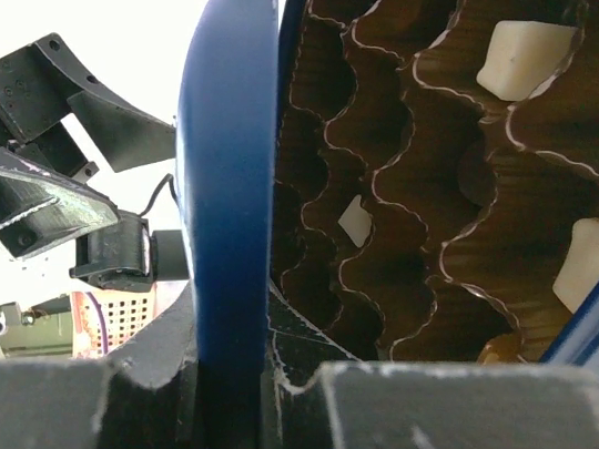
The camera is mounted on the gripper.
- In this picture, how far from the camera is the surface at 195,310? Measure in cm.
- Around 7.1 cm.
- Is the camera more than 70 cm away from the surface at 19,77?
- no
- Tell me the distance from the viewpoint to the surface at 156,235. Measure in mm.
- Around 554 mm.
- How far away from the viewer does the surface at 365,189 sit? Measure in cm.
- Roughly 19.9 cm.
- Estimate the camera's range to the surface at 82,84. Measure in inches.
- About 11.3 in from the camera.
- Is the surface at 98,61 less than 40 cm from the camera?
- no
